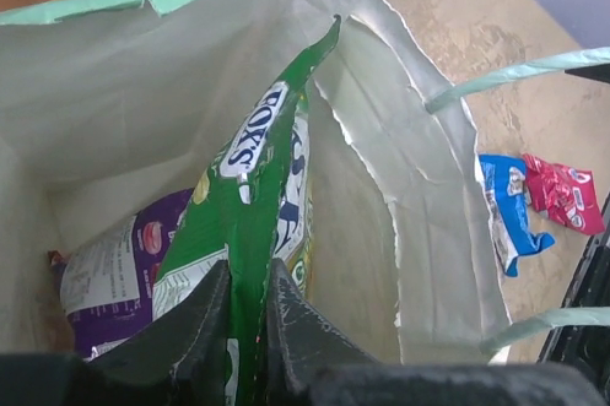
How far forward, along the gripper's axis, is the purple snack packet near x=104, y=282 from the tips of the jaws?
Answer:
6.1 cm along the approach axis.
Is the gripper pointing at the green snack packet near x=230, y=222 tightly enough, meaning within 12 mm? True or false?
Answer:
false
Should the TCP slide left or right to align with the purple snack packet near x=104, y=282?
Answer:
For the purple snack packet near x=104, y=282, it's left.
